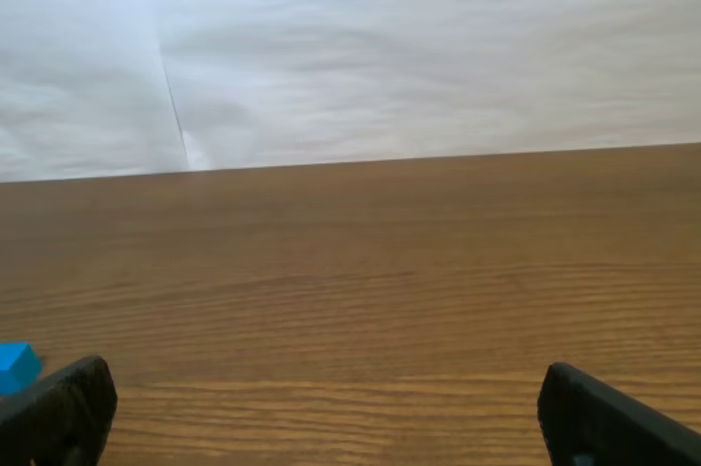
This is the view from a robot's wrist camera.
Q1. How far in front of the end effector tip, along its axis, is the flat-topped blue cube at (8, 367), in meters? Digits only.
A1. 0.129

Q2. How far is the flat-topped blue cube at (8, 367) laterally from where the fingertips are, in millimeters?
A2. left by 231

